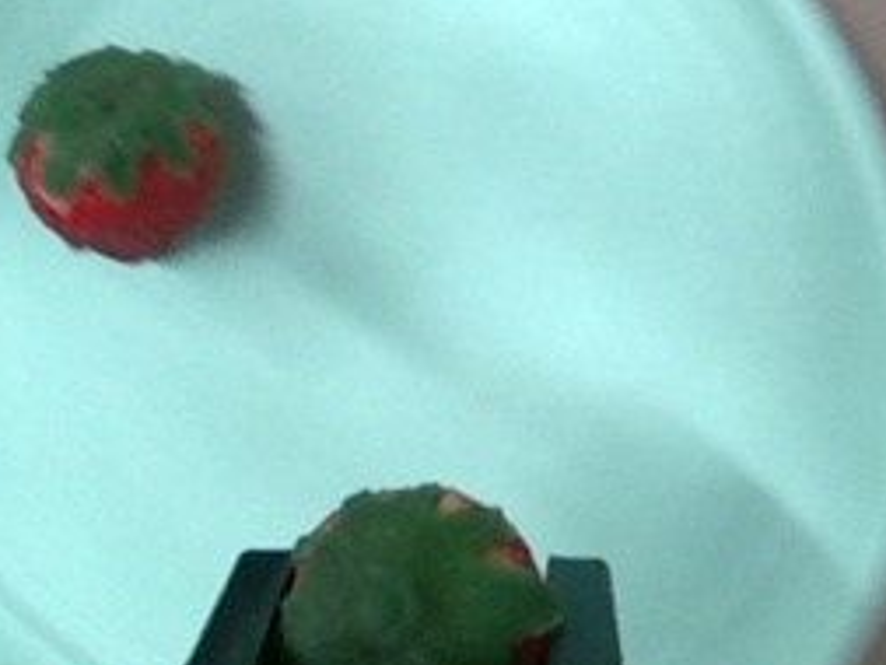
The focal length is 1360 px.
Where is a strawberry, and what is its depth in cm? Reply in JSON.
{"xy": [418, 610], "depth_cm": 14.3}
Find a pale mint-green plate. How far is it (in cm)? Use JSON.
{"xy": [569, 253], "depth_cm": 22.0}
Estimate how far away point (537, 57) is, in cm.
21.2
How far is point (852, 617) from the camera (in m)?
0.204
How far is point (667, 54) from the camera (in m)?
0.206
